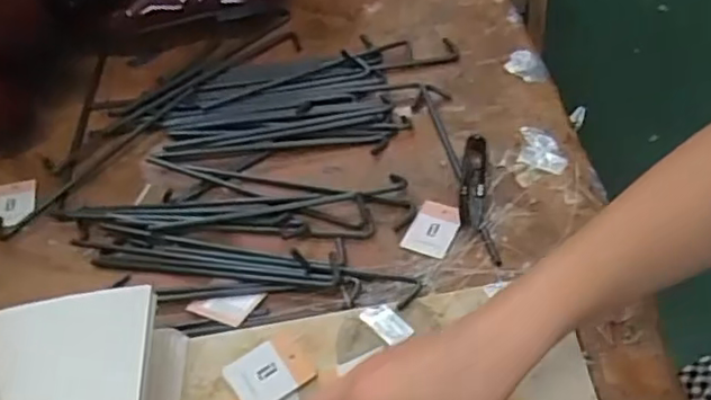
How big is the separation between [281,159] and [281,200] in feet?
0.192

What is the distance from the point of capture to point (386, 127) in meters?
0.639

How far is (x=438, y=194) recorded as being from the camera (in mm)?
577

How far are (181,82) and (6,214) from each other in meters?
0.202

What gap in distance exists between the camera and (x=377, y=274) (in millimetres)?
534

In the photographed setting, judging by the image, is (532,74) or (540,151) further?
(532,74)

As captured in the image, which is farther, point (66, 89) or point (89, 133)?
point (66, 89)

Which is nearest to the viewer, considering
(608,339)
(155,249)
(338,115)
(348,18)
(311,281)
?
(608,339)

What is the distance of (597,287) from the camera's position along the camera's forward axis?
14.06 inches

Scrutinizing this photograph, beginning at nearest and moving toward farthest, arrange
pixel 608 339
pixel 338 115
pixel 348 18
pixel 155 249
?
pixel 608 339, pixel 155 249, pixel 338 115, pixel 348 18

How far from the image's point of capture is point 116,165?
0.676 metres

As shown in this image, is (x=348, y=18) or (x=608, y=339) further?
(x=348, y=18)

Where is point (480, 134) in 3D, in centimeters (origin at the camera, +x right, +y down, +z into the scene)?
(11.4, -5.9, 61.5)

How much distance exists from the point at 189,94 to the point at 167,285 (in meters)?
0.232

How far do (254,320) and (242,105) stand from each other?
0.250 metres

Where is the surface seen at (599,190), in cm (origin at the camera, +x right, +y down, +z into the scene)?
(20.8, -0.8, 56.7)

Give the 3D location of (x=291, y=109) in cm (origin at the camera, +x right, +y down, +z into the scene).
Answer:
(-6.0, -8.7, 67.7)

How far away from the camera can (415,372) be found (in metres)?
0.351

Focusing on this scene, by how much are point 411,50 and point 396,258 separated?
271mm

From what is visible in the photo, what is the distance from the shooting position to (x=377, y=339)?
19.30 inches

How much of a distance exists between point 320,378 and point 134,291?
13.4 centimetres

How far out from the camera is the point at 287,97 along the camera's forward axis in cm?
69.1

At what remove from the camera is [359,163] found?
2.036 feet
